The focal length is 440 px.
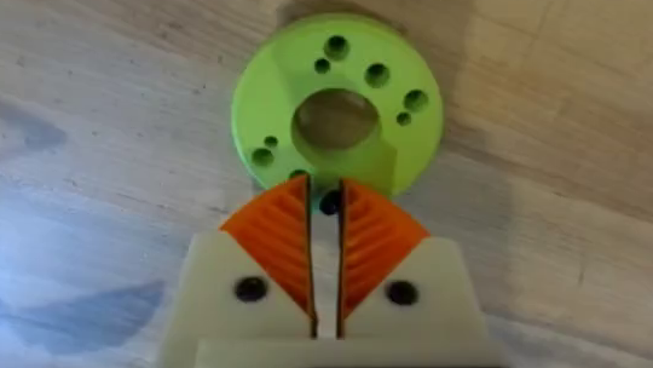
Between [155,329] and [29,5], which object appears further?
[155,329]

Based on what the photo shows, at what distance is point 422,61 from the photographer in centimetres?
18.7

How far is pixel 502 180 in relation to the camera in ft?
0.725

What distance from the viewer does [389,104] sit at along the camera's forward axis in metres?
0.199

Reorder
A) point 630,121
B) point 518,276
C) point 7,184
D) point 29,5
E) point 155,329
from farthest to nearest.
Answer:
point 155,329 → point 518,276 → point 7,184 → point 630,121 → point 29,5

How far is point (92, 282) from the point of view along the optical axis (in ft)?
0.853

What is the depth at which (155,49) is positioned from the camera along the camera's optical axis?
18.7cm

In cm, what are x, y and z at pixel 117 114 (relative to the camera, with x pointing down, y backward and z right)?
(-3.2, -20.3, -9.7)

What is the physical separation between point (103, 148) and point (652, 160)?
265 mm

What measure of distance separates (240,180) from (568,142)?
0.159 meters

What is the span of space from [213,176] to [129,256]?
0.076 meters

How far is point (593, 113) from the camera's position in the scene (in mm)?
201

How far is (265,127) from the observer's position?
0.667 feet

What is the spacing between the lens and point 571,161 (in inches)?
8.46

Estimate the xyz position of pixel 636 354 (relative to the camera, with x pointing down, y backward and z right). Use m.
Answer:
(0.109, -0.290, 0.200)

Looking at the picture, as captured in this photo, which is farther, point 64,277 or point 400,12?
point 64,277

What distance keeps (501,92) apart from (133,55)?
0.162 m

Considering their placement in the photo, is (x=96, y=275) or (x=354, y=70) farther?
(x=96, y=275)

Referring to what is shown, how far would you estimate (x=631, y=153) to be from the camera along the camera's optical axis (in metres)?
0.212

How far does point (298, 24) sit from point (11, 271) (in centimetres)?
22.0

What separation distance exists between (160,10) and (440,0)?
0.114 metres

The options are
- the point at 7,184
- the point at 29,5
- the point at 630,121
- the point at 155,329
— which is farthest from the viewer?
the point at 155,329

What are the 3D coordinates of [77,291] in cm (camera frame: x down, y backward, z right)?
(6.4, -26.4, -14.9)
